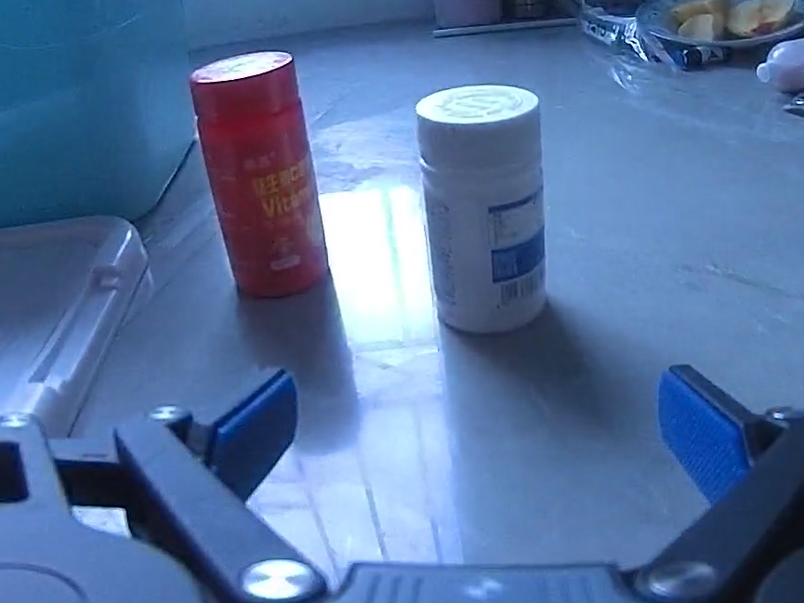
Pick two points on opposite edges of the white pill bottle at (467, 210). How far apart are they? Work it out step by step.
Actual span ~ 4.6 cm
Endpoints: (425, 213), (543, 206)
Span in pixels = sqrt((543 - 425)**2 + (213 - 206)**2) = 118 px
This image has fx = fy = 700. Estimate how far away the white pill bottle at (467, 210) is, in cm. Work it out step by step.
Distance from the camera = focal length * actual span / span in pixels = 700 * 4.6 / 118 = 27.3 cm
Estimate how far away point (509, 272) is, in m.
0.272
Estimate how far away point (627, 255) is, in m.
0.337
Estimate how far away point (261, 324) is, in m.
0.300
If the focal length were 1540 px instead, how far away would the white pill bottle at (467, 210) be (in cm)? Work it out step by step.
Distance from the camera = focal length * actual span / span in pixels = 1540 * 4.6 / 118 = 60.0 cm
